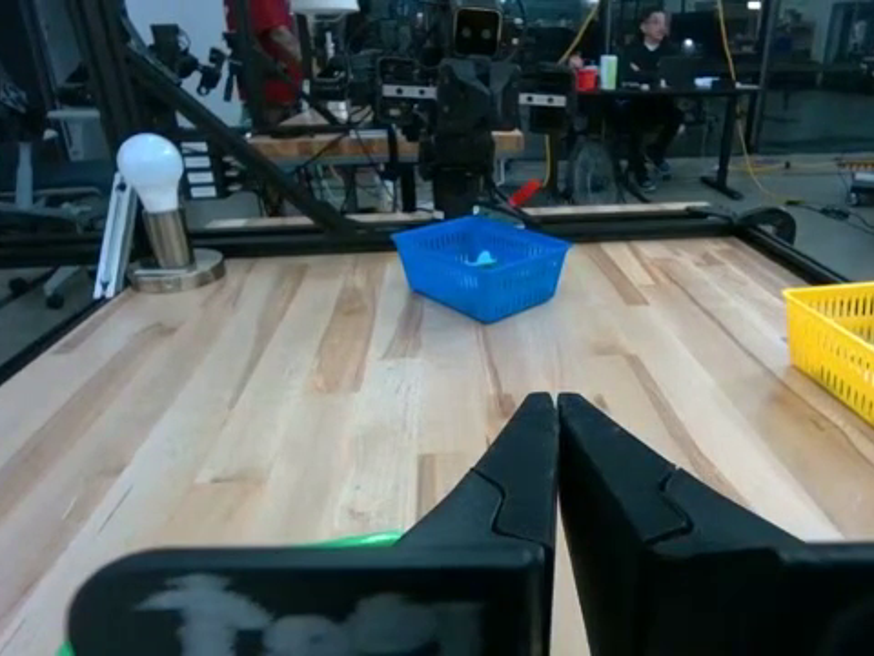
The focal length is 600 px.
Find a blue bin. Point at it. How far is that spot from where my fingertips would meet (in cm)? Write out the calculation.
Where the fingertips would meet: at (568, 426), depth ≈ 10.9 cm
Blue bin: at (476, 276), depth ≈ 52.2 cm
Forward = object depth - fingertip depth = 52.2 - 10.9 = 41.3 cm
Right of the fingertips ≈ -4.1 cm
Down from the fingertips ≈ -6.1 cm
Distance = √(forward² + right² + down²) = √(41.3² + (-4.1)² + (-6.1)²) = 41.9 cm
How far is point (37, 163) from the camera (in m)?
2.38
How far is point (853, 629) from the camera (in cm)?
3.7
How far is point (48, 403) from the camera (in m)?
0.42
